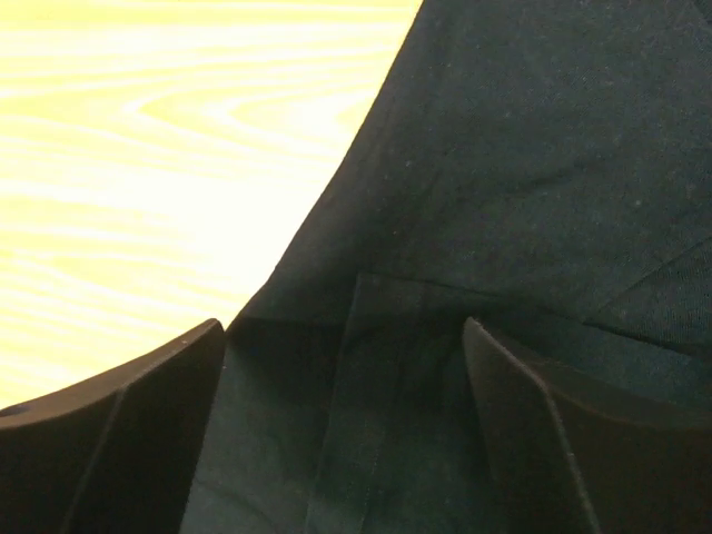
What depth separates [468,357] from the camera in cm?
14.6

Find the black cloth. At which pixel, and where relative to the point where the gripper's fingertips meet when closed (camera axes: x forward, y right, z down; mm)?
[535, 167], offset (-5, 65, -53)

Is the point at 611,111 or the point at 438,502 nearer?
the point at 611,111

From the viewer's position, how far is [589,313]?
0.142 m

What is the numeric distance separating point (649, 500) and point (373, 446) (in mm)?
117

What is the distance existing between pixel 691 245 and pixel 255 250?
0.491ft

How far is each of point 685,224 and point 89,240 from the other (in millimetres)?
234

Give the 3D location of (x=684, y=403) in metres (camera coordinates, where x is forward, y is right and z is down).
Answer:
(0.133, 0.101, 0.041)

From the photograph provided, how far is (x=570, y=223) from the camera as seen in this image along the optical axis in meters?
0.142

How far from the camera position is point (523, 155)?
0.476 ft

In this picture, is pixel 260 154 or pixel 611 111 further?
pixel 260 154

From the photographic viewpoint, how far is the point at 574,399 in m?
0.079

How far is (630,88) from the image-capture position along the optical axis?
0.444 feet

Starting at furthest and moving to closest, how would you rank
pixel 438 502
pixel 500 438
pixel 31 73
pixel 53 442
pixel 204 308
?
pixel 31 73
pixel 204 308
pixel 438 502
pixel 500 438
pixel 53 442

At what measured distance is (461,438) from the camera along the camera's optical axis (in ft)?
0.508

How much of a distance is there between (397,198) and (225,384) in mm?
103

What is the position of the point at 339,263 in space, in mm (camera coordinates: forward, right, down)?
(165, -7, -2)

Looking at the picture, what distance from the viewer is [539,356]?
0.107 m
